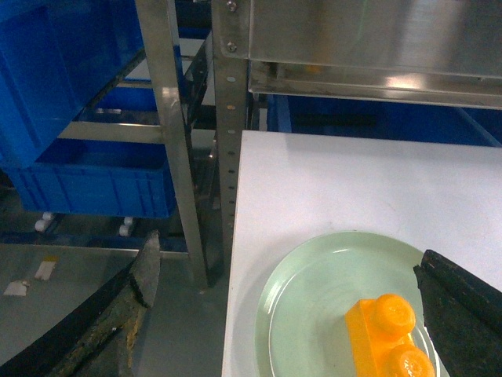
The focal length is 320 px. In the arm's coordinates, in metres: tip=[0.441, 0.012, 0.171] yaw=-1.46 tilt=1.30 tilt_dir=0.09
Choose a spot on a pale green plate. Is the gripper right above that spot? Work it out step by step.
Pale green plate: at (335, 270)
Where the gripper would land: below the picture
Gap right in the picture ≈ 0.064 m
Gap up in the picture ≈ 0.090 m
Picture right, in the arm's axes = (cos(yaw), sin(yaw)) = (cos(-1.46), sin(-1.46)) = (0.111, -0.994)
Picture up, in the arm's axes = (-sin(yaw), cos(yaw)) = (0.994, 0.111)
Move = gap right · picture right + gap up · picture up = 0.064 · (0.111, -0.994) + 0.090 · (0.994, 0.111) = (0.097, -0.054) m
Target = tip + move = (0.441, 0.012) + (0.097, -0.054) = (0.538, -0.042) m
Length of the move = √(0.097² + (-0.054)²) = 0.111 m
Lined up (within 0.02 m)? 0.111 ≥ 0.02, so no
